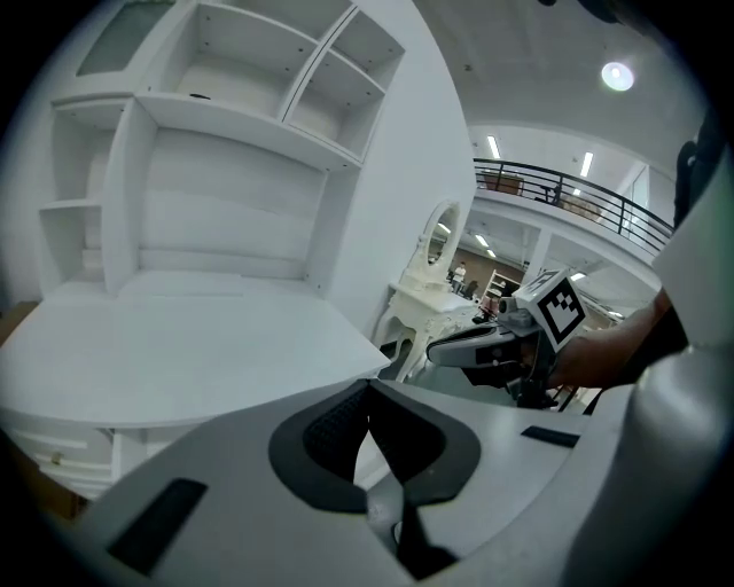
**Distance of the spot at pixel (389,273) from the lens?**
1262 mm

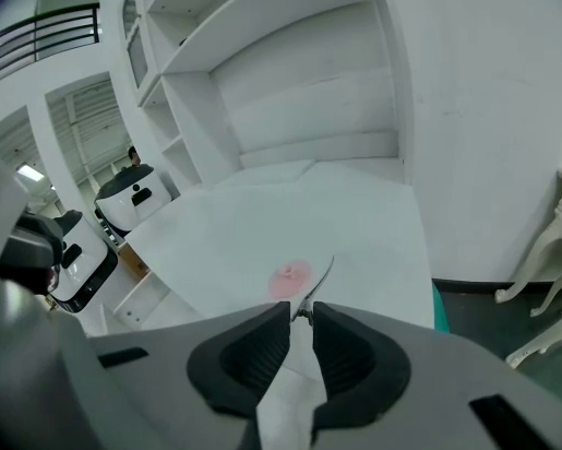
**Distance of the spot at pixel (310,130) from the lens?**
543 mm

